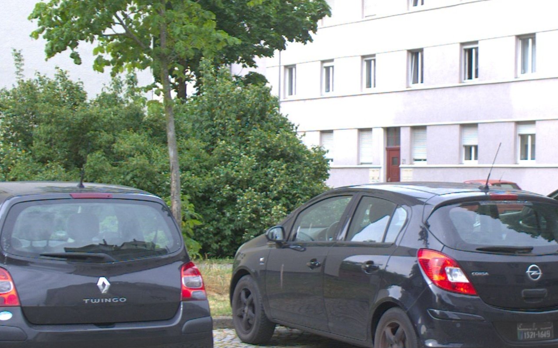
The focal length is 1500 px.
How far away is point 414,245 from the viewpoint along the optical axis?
11.0m

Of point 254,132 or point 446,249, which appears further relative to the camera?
point 254,132

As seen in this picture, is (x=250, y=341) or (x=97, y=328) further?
(x=250, y=341)

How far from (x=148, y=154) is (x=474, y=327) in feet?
42.4

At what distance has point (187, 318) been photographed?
9496 mm

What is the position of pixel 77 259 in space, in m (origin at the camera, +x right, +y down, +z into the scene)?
(-1.24, 0.53, 9.18)

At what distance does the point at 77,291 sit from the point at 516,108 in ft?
149

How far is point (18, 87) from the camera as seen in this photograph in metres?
25.3

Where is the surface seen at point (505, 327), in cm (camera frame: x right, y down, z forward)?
(157, 106, 1048)

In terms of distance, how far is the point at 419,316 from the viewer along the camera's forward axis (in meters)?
10.7

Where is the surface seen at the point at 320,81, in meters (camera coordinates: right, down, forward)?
(1.84, -4.03, 66.37)

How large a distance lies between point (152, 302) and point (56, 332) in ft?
2.08

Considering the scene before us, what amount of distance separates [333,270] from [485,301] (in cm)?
182

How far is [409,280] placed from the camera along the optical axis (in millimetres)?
10849

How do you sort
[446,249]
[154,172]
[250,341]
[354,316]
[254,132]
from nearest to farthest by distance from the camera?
[446,249] < [354,316] < [250,341] < [154,172] < [254,132]

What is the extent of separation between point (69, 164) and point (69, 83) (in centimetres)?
156

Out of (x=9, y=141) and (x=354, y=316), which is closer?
(x=354, y=316)

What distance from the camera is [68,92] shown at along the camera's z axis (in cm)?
2437

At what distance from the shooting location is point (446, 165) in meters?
57.5

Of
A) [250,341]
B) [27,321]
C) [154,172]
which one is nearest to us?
[27,321]

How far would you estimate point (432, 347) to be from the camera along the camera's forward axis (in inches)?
415

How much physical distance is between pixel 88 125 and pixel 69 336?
14007 millimetres

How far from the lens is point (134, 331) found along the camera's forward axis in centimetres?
922
